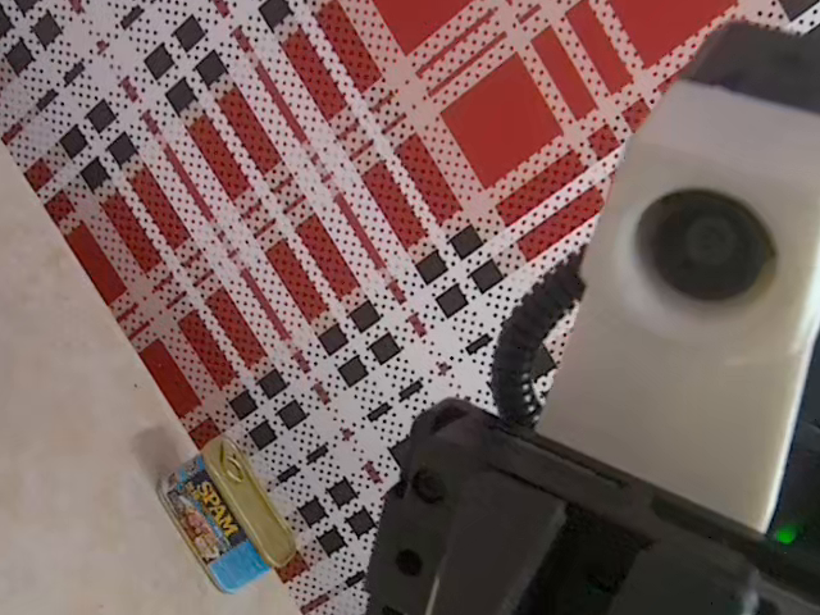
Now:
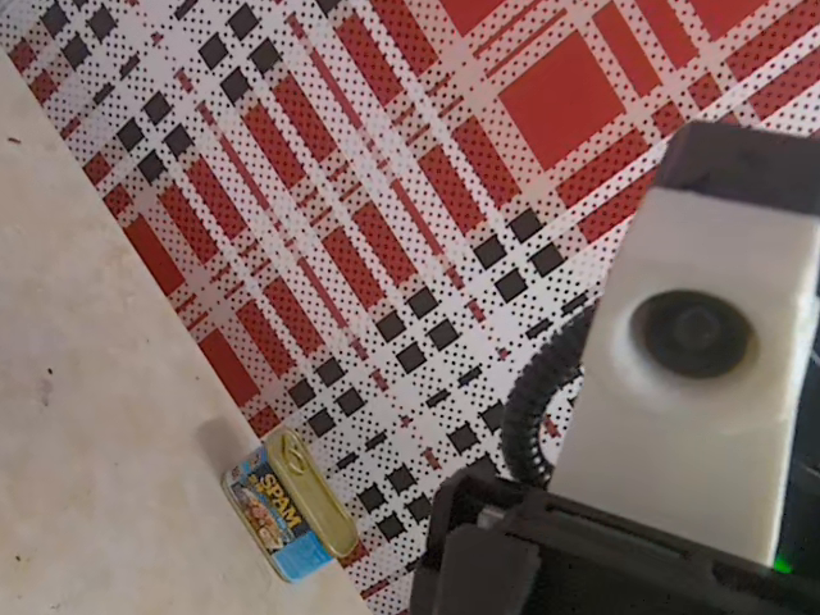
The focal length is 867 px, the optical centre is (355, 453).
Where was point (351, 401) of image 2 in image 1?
[293, 414]
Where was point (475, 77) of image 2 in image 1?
[418, 95]
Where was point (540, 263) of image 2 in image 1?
[480, 279]
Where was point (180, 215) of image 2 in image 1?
[122, 224]
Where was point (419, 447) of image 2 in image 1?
[360, 461]
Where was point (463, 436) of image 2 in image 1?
[403, 450]
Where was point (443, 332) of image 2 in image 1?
[385, 346]
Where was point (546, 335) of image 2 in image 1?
[485, 350]
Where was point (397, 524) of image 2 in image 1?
[338, 538]
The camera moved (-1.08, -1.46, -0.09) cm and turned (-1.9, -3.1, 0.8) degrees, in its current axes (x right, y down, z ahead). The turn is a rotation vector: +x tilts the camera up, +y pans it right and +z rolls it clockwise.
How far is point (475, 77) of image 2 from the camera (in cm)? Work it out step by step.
In image 1: (418, 95)
Lens distortion: small, but non-square pixels can throw off triangulation
Depth: about 66.5 cm
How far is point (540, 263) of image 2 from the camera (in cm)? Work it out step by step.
In image 1: (480, 279)
Lens distortion: small, but non-square pixels can throw off triangulation
Depth: about 69.0 cm
